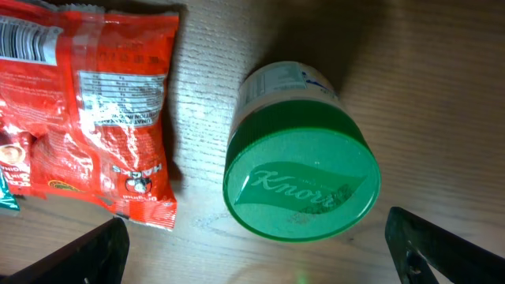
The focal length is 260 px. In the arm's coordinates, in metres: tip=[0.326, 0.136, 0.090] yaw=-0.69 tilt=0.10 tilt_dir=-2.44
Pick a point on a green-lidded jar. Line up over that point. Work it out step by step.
Green-lidded jar: pixel (302, 181)
Spot straight below the gripper: (250, 204)
Offset right in the image ≈ 0.020 m
Offset up in the image ≈ 0.014 m
Image right, in the arm's axes = (cos(yaw), sin(yaw)) = (cos(-0.69), sin(-0.69)) = (0.771, -0.637)
Image up, in the arm's axes = (-sin(yaw), cos(yaw)) = (0.637, 0.771)
Move = offset right · image right + offset up · image up = 0.020 · (0.771, -0.637) + 0.014 · (0.637, 0.771) = (0.024, -0.002) m
Goal = tip + move = (0.326, 0.136) + (0.024, -0.002) = (0.350, 0.134) m
Distance to move = √(0.024² + (-0.002)²) = 0.024 m
Lined up to begin with (within 0.02 m)? 0.024 ≥ 0.02, so no
